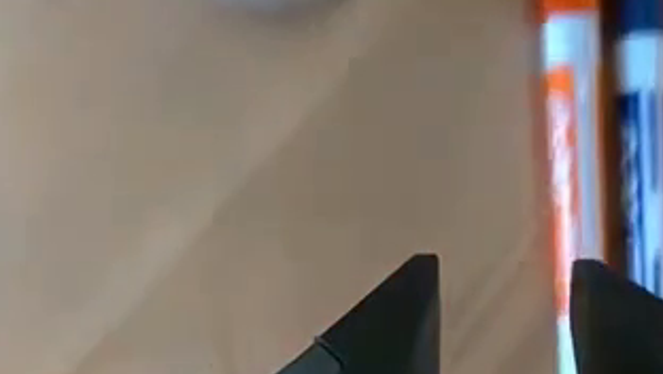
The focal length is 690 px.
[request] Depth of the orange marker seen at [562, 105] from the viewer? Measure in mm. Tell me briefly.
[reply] 128mm, roughly.
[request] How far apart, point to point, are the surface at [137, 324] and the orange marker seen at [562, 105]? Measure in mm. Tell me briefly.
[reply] About 90mm, straight-line.
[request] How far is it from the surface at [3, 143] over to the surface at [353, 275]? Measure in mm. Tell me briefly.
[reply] Estimated: 68mm.
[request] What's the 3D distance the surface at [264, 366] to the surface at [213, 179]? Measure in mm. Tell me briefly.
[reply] ~37mm
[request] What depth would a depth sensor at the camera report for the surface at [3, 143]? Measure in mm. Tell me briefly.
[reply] The surface at [3, 143] sits about 138mm away.
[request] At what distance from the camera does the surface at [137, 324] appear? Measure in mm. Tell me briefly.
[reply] Somewhere near 136mm.
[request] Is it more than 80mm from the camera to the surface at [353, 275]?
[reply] Yes.
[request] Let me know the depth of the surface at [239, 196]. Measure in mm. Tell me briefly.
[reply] Somewhere near 137mm.
